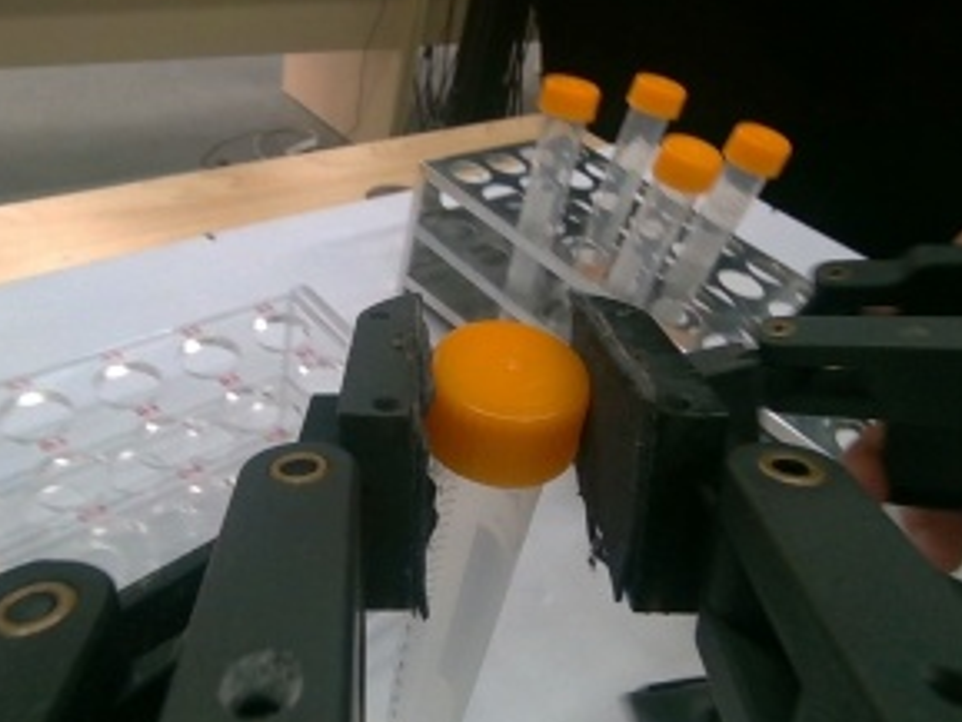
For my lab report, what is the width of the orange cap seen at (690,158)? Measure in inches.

The orange cap seen at (690,158) is roughly 0.8 inches across.

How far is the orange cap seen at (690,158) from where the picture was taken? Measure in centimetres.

Measured from the camera, the orange cap seen at (690,158) is 23.1 centimetres away.

